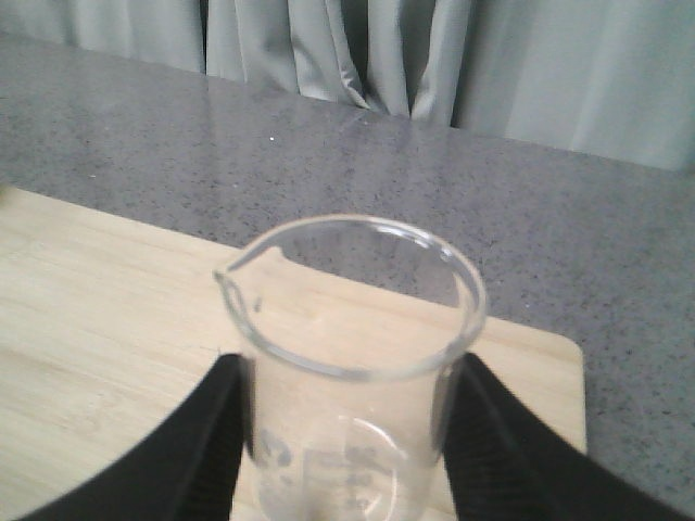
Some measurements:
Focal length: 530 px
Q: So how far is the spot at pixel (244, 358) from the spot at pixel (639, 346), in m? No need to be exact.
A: 0.20 meters
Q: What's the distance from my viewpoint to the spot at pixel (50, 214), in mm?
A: 268 millimeters
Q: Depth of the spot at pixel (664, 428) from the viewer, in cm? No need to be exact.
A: 20 centimeters
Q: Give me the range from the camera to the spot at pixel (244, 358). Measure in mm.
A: 112 millimeters
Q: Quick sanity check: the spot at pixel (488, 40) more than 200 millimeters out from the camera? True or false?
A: True
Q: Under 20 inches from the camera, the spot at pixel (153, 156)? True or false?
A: True
